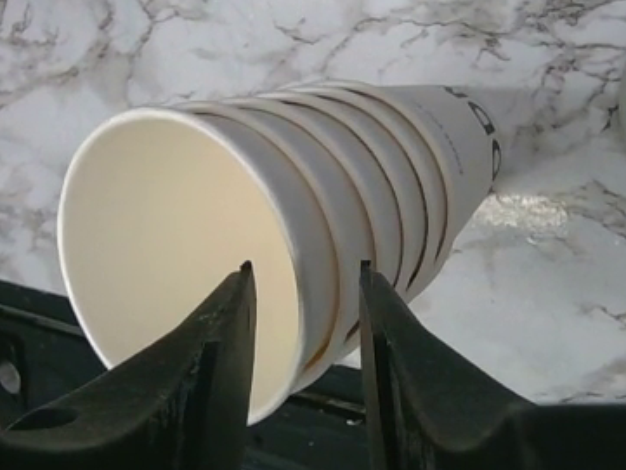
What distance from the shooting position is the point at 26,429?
72 millimetres

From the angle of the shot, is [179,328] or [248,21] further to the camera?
[248,21]

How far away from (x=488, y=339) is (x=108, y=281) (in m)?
0.217

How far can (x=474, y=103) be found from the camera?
0.315 meters

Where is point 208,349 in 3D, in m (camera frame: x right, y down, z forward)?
(-0.015, 0.016, 0.099)

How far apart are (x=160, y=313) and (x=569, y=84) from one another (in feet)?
0.672

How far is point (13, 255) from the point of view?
1.827 ft

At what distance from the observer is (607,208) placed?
30.7 cm

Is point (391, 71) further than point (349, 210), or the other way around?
point (391, 71)

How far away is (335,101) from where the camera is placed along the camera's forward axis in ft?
0.699

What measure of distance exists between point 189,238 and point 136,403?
146mm

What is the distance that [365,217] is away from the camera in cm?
18.1

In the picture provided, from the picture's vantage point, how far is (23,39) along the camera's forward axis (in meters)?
0.479

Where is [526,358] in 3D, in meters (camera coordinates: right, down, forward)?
(0.109, 0.063, 0.350)

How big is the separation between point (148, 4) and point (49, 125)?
134 mm

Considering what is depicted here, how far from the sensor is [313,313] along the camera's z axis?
0.527ft

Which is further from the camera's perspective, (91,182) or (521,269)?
(521,269)

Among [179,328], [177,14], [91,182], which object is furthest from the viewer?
[177,14]

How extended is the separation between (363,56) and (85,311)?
20.6 centimetres

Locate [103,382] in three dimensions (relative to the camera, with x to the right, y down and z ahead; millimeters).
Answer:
(-27, 19, 89)

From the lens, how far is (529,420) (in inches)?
1.33

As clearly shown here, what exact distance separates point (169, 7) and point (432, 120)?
0.228m

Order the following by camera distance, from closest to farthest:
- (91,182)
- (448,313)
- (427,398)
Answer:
(427,398), (91,182), (448,313)
